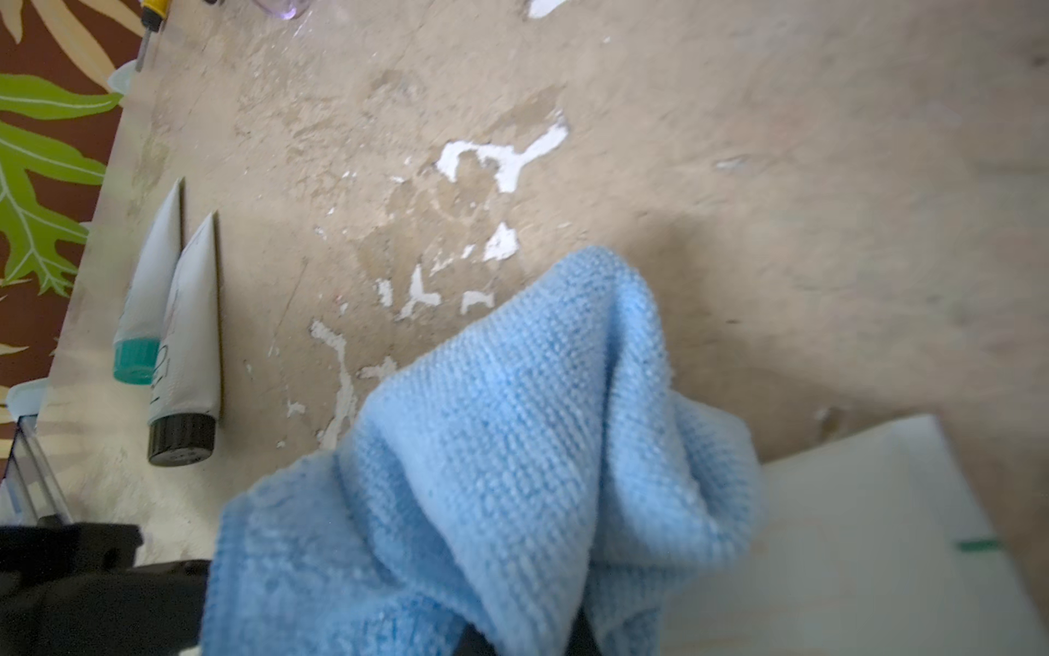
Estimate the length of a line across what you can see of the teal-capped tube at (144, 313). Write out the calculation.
Physical size ≈ 15.7 cm
Edges: (125, 383), (180, 187)
Size in the image = √((180 − 125)² + (383 − 187)²) = 204 px
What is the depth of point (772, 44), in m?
0.11
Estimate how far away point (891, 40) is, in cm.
9.4
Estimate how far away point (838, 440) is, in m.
0.09
